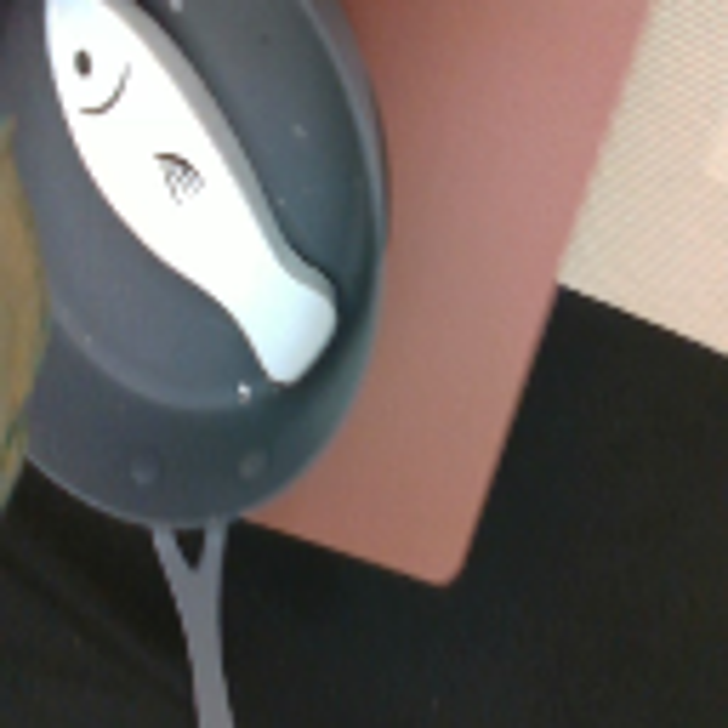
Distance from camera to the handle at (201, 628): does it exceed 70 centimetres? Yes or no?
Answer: No.
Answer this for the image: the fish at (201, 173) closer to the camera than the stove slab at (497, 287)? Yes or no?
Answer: Yes.
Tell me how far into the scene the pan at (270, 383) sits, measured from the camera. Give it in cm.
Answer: Approx. 22.9 centimetres.
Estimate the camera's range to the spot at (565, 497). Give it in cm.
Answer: Approx. 30.1 centimetres.
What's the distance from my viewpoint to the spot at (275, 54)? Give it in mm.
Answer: Approx. 195 millimetres.
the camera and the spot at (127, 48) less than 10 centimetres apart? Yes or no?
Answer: No.
